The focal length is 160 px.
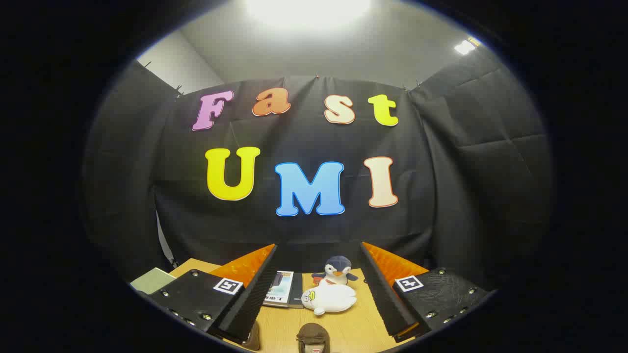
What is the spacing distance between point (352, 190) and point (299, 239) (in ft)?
1.306

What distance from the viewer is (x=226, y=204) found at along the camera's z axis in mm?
752

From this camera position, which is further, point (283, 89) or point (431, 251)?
point (283, 89)

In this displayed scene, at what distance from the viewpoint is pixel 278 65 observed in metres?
1.323

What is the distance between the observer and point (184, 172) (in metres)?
0.736

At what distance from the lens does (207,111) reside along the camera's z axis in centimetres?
79.1

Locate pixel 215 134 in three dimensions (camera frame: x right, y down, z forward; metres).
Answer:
(-0.626, -0.334, 0.784)

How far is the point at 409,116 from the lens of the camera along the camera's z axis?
879 millimetres

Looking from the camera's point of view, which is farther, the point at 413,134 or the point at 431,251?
the point at 413,134

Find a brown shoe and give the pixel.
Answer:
(312,337)

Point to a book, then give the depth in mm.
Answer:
[283,289], 478 mm

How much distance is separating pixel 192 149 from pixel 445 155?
1532mm

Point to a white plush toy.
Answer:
(329, 299)

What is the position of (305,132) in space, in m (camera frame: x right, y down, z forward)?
(-0.072, -0.318, 0.837)

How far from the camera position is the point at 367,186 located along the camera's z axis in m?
0.825

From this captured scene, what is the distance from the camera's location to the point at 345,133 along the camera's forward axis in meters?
0.857

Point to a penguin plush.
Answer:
[336,270]

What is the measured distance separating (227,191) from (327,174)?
53.9cm

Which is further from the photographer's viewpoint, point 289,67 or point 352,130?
point 289,67

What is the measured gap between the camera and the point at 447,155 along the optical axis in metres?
0.701

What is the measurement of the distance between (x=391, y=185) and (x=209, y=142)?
1.100m
